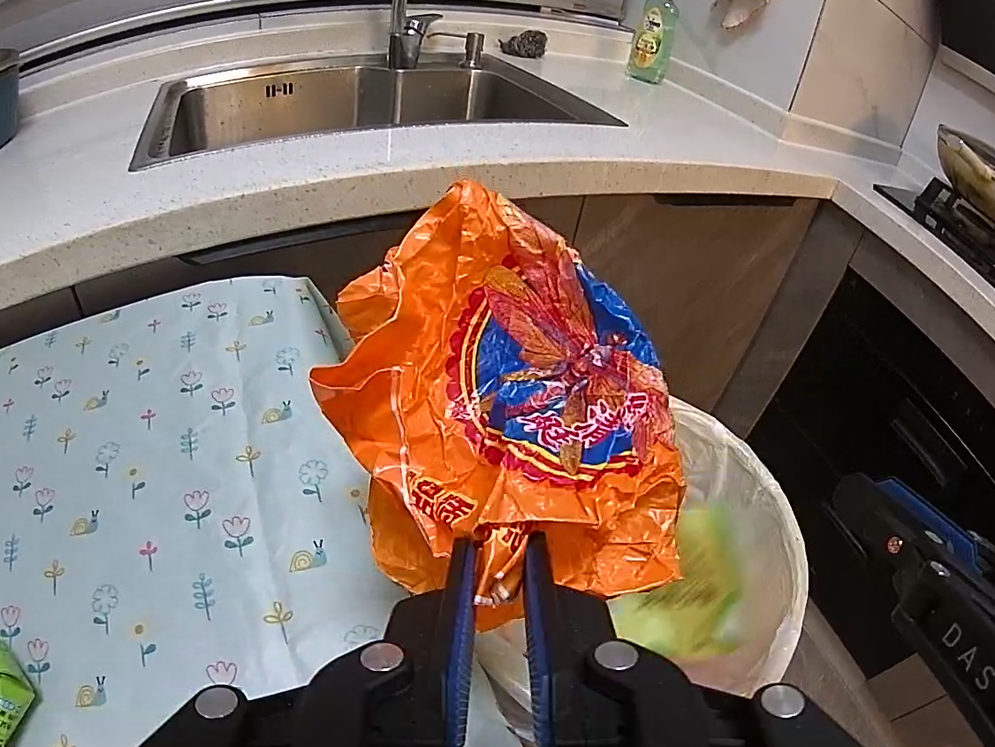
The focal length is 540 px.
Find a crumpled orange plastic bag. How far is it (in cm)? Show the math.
Location: (497, 402)
Edges: (357, 459), (654, 349)
Apparent span = sqrt((654 - 357)^2 + (459 - 349)^2) = 317 px
Physical span: about 8.1 cm
Distance from the camera = focal length * physical span / apparent span = 540 * 8.1 / 317 = 13.8 cm
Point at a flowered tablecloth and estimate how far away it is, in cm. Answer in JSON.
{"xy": [142, 438], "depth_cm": 27.8}
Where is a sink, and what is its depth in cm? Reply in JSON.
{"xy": [355, 101], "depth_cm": 77.2}
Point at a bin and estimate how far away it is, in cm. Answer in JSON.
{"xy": [771, 507], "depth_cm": 34.4}
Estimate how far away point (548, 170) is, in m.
0.479
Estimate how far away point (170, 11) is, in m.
0.595
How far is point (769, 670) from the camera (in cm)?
25.5
